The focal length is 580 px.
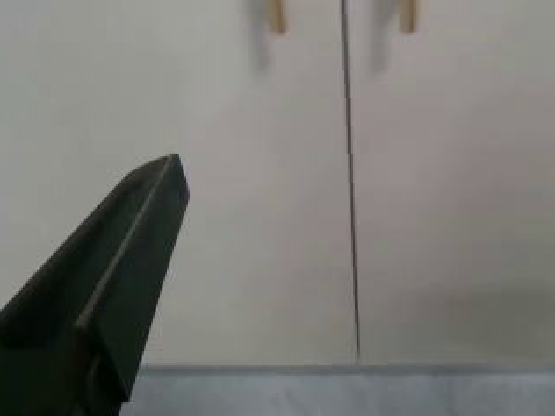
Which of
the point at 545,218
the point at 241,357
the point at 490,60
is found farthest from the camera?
the point at 241,357

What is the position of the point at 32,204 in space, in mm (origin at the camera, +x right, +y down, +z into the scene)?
(-214, -4, 530)

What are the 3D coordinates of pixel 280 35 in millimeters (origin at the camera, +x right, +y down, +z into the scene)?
(2, -117, 384)

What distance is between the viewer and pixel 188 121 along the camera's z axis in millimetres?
446

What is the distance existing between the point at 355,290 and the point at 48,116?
0.331 m

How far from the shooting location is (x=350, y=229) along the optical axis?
0.522 metres

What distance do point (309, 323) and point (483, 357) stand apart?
0.746ft

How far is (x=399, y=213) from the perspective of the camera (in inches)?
19.69

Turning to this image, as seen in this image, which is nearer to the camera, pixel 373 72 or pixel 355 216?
pixel 373 72

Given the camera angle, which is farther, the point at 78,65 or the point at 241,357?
the point at 241,357

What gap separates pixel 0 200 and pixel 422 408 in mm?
580

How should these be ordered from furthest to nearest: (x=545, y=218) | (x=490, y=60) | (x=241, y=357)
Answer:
(x=241, y=357) > (x=545, y=218) > (x=490, y=60)

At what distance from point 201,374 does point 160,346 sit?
0.596 ft

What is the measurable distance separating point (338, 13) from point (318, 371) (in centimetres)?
59.5

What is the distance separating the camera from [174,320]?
656 mm

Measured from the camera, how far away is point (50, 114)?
45.3cm

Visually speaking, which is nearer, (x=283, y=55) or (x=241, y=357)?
(x=283, y=55)

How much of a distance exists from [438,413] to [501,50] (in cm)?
56.2

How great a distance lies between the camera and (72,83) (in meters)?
0.430

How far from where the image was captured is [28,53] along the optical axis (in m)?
0.414

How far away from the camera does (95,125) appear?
1.501 ft

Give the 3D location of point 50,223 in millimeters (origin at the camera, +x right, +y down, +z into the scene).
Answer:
(-205, 14, 547)

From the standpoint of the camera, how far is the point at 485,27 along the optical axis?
1.184 ft
